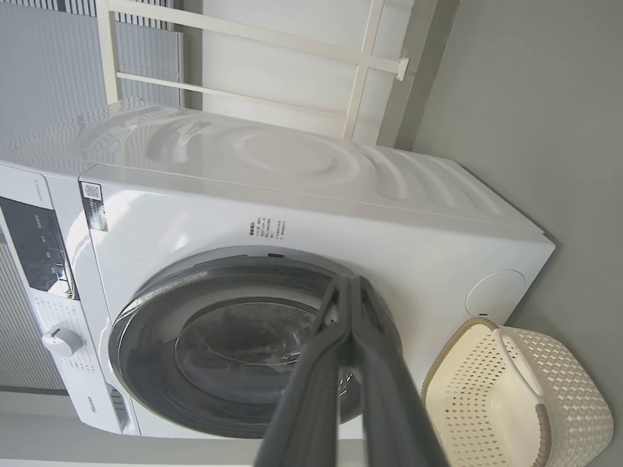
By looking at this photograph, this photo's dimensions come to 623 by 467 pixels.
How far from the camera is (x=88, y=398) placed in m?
0.621

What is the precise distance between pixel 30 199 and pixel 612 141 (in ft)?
2.505

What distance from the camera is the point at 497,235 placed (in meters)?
0.451

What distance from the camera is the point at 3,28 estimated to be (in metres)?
1.000

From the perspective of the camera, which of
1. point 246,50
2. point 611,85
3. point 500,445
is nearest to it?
point 611,85

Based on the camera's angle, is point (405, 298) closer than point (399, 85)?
Yes

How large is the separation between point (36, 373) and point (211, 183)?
204.9 cm

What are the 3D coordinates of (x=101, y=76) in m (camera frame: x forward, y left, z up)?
(1.071, 0.684, 0.514)

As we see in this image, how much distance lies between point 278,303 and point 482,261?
31.3cm

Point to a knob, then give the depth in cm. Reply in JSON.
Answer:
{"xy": [61, 340], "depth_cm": 51.0}

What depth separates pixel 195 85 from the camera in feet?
3.543

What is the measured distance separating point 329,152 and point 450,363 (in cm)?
46.0

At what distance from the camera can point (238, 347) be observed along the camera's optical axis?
22.85 inches

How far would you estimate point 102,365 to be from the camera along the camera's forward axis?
56.5 cm

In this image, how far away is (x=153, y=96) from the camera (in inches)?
43.04

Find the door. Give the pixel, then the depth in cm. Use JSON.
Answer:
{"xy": [146, 362], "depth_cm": 51.3}

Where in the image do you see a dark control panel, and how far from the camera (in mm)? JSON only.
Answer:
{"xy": [32, 243], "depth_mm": 436}

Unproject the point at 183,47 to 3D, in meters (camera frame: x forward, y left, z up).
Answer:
(1.026, 0.405, 0.589)

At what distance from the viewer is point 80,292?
18.78 inches
